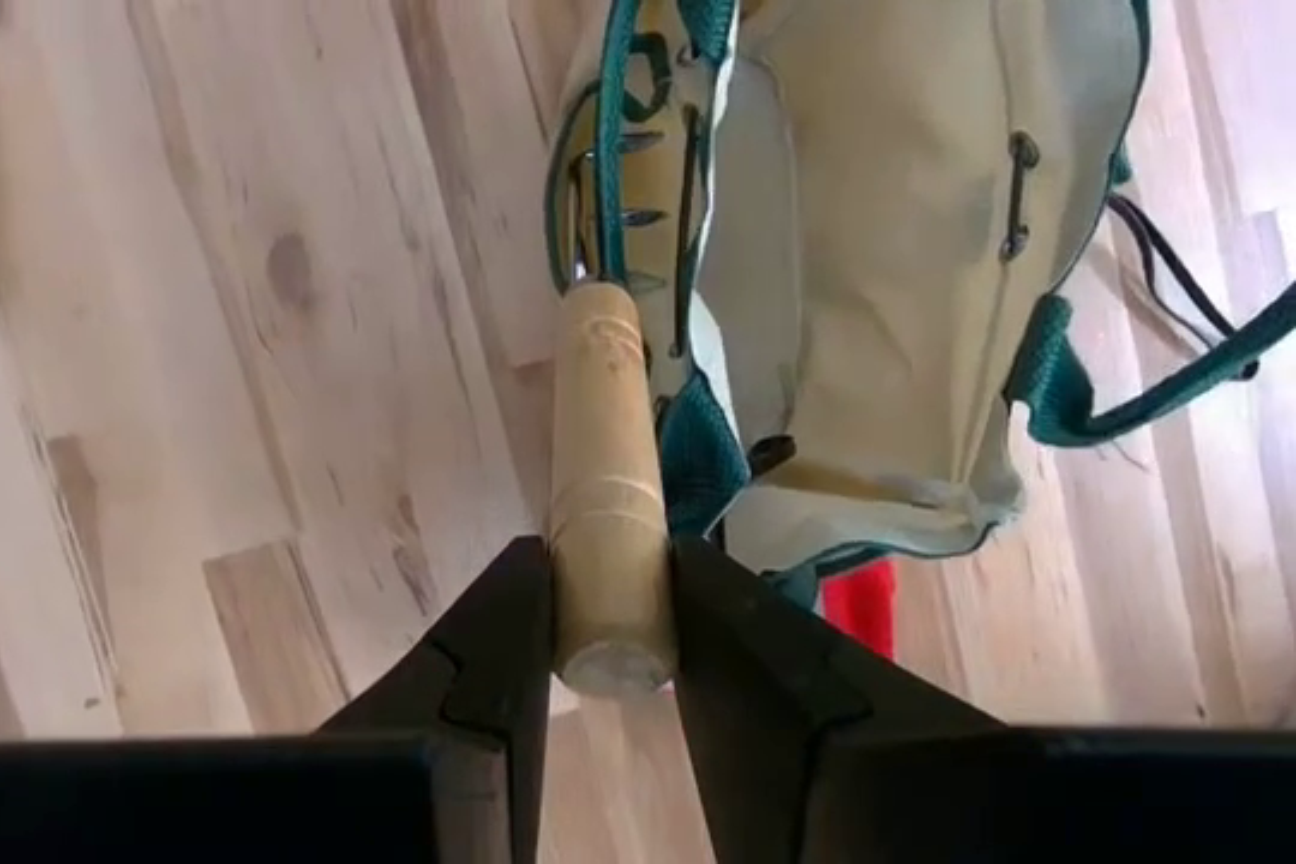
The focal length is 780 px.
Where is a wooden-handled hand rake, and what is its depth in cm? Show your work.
Pixel: (606, 457)
Opposite edges: (552, 489), (660, 483)
Span in pixels = √((660 − 552)² + (489 − 483)²) = 108 px
Real span ≈ 1.5 cm
Depth = focal length × real span ÷ span in pixels = 780 × 1.5 ÷ 108 = 10.8 cm
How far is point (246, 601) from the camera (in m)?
0.318
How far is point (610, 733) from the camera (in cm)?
33.2
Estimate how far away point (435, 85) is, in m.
0.306
